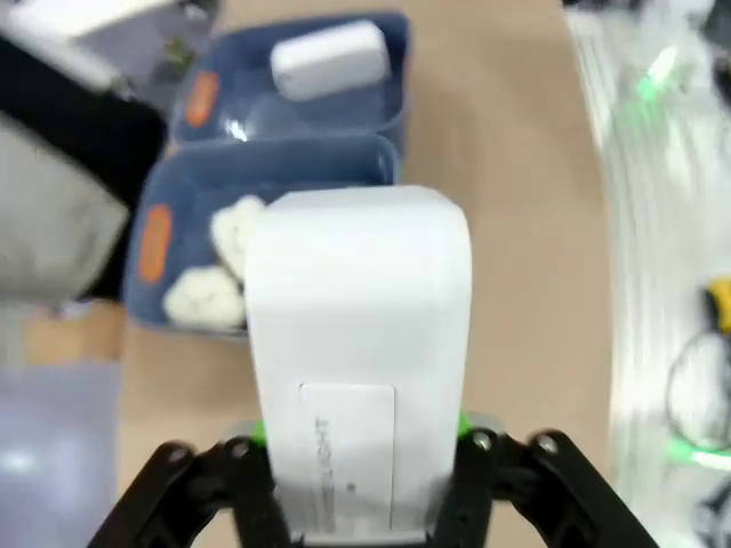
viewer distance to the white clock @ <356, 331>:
82 millimeters
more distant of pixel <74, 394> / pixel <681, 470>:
Pixel <74, 394>
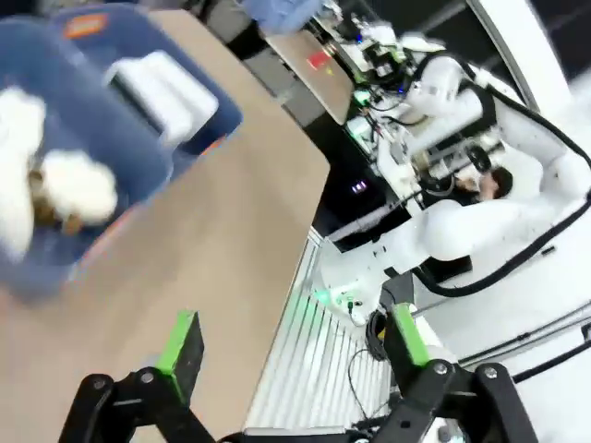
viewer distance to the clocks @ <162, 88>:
378 millimeters
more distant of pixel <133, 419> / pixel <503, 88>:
Pixel <503, 88>
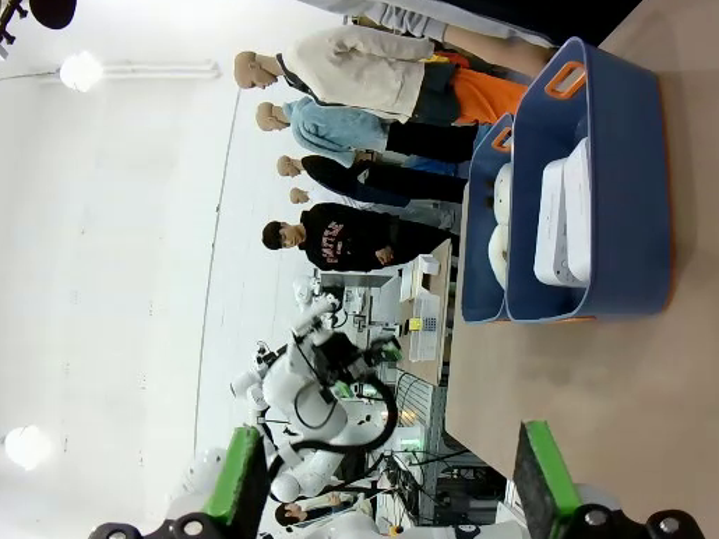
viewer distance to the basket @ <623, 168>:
396 millimeters
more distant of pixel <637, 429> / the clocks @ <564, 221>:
The clocks @ <564, 221>
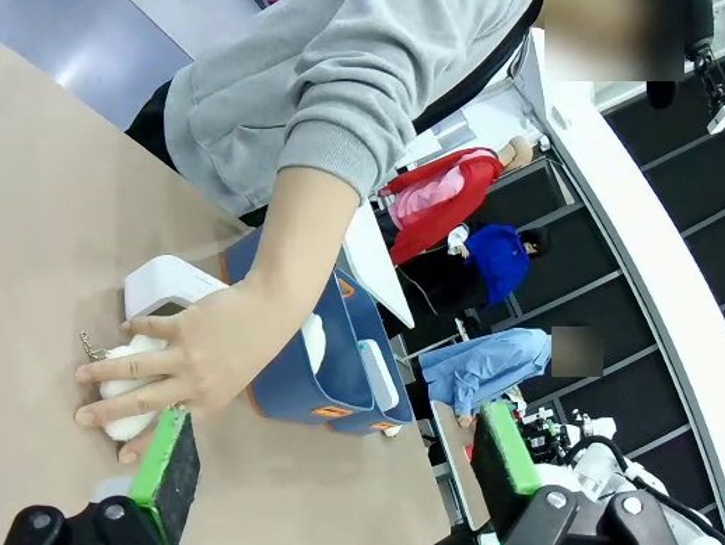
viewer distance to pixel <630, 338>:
4187 millimeters
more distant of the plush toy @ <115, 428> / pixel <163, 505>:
The plush toy @ <115, 428>
